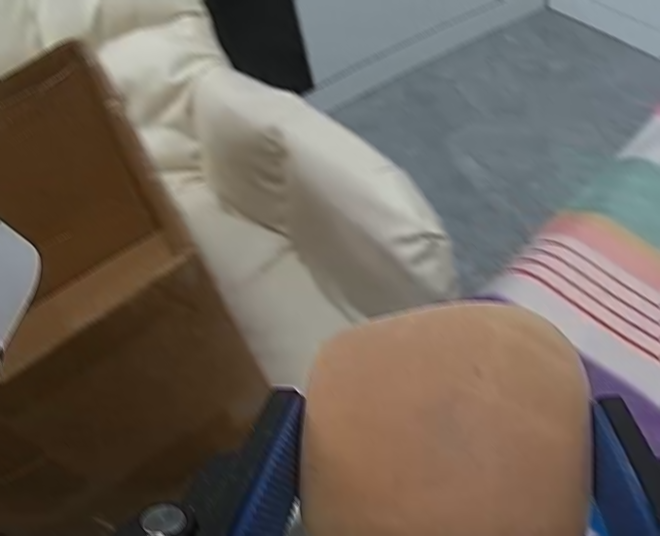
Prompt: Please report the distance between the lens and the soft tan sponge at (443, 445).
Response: About 10.5 centimetres.

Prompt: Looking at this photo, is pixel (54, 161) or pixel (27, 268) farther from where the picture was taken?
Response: Pixel (54, 161) lies farther out.

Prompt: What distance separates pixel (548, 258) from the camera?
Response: Maybe 40.9 centimetres.

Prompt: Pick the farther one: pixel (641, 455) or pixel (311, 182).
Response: Looks like pixel (311, 182).

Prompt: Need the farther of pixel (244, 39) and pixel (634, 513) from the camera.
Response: Pixel (244, 39), I'd say.

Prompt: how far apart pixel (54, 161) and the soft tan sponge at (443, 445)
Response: It comes to 47.2 centimetres.

